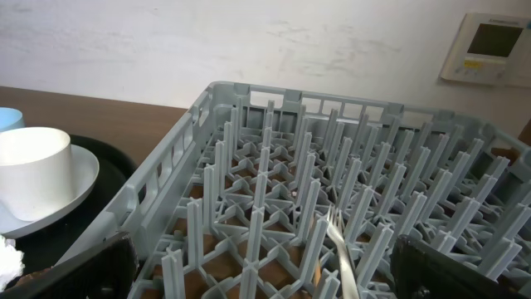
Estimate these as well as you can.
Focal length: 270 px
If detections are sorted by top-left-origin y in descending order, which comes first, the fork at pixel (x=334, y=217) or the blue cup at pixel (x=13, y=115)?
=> the fork
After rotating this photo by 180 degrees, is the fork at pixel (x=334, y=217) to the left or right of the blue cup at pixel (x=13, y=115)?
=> left
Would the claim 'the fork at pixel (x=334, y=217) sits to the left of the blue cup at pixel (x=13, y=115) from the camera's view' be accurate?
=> no
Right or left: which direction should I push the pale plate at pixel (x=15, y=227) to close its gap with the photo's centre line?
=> right
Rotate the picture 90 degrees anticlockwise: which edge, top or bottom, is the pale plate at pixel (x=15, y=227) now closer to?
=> bottom
